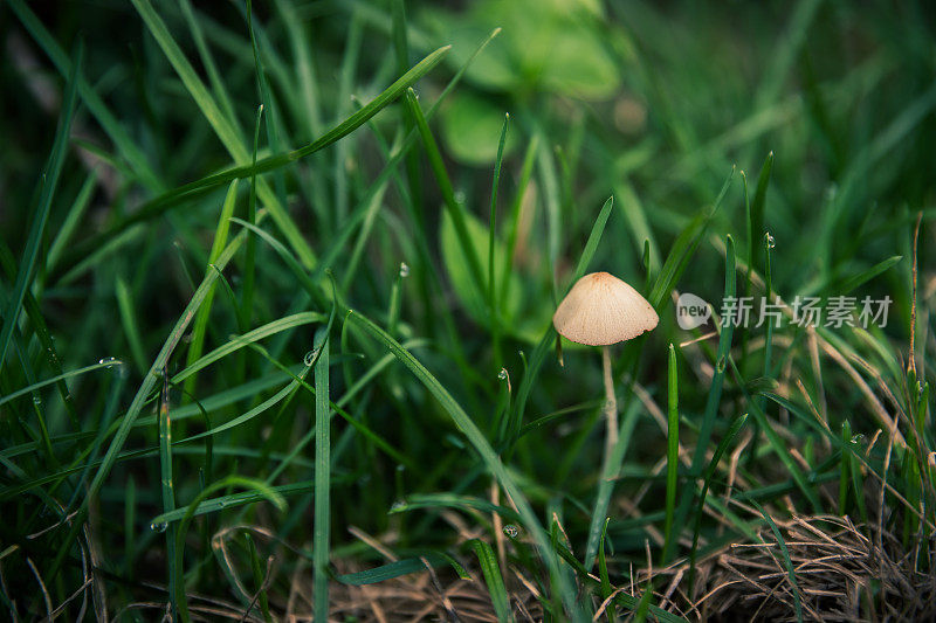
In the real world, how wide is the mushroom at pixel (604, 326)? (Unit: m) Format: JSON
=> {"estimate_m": 0.019}
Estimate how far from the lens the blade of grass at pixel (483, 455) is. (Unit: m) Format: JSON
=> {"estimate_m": 0.148}
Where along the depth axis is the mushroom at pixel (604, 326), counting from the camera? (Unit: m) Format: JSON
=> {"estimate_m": 0.151}
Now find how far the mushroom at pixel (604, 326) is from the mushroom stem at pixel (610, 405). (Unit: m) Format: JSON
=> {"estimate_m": 0.025}
